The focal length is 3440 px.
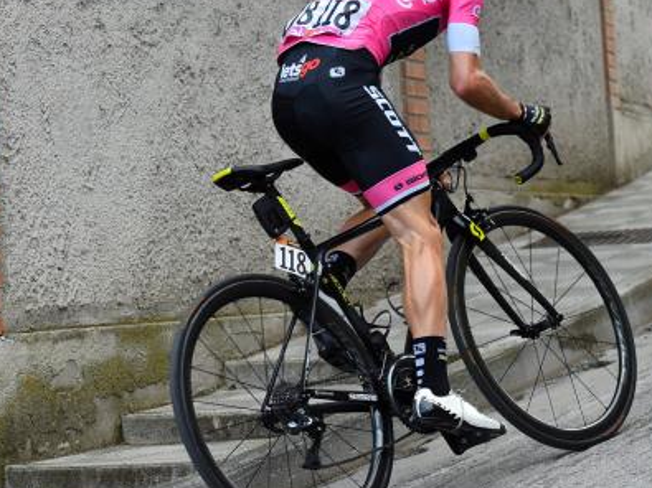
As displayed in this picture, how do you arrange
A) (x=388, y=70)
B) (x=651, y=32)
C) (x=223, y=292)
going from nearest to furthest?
(x=223, y=292) < (x=388, y=70) < (x=651, y=32)

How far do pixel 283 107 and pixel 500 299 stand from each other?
1.30m

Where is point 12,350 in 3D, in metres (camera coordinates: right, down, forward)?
(-1.23, 0.42, 13.52)

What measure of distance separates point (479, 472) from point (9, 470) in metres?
2.36

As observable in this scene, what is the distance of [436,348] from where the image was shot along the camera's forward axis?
10571 mm

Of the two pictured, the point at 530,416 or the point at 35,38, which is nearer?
the point at 530,416

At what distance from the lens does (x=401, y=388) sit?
419 inches

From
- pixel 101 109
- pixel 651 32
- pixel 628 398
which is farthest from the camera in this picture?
pixel 651 32

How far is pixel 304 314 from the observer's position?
1057cm

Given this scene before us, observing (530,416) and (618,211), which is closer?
(530,416)

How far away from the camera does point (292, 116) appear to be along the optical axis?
1073 centimetres

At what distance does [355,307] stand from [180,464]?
157 cm

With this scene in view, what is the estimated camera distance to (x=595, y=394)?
39.2 feet

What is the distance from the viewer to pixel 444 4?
11.0 meters

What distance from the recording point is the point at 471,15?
10.9m

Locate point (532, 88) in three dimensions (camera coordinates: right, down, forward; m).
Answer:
(1.32, -1.00, 22.06)

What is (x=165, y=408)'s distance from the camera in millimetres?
14443

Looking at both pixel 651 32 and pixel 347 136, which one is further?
pixel 651 32

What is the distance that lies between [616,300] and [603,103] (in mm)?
11889

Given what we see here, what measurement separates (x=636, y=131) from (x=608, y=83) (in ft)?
3.60

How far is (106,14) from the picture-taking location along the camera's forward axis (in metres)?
14.7

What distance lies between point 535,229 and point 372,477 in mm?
1555

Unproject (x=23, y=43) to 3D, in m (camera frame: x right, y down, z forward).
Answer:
(-1.22, -0.81, 13.91)
